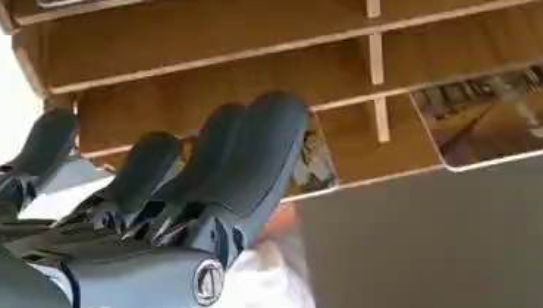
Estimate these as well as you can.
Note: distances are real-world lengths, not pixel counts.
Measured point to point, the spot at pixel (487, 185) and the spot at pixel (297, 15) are 8.2 inches apart.
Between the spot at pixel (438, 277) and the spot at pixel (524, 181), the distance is 2.8 inches.
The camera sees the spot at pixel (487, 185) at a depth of 14.2 inches.
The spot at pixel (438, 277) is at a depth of 13.3 inches.
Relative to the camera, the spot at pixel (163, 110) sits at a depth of 8.2 inches.
